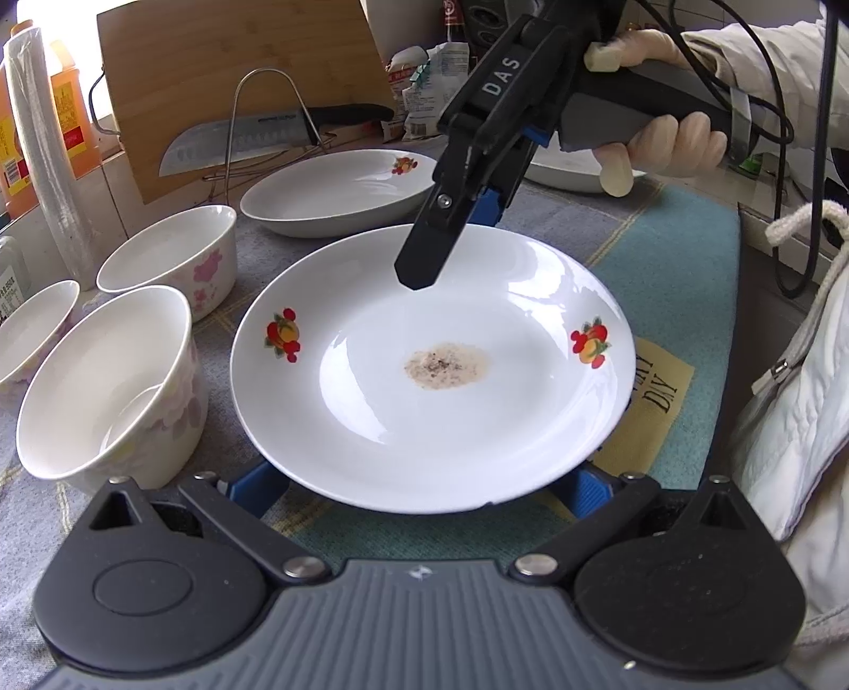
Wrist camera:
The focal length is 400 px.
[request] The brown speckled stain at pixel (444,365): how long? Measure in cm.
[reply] 3.7cm.
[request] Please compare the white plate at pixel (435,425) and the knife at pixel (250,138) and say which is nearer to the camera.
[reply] The white plate.
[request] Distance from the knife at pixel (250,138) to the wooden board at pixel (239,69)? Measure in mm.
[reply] 90mm.
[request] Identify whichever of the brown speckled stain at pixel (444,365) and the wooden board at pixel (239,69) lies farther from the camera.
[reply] The wooden board.
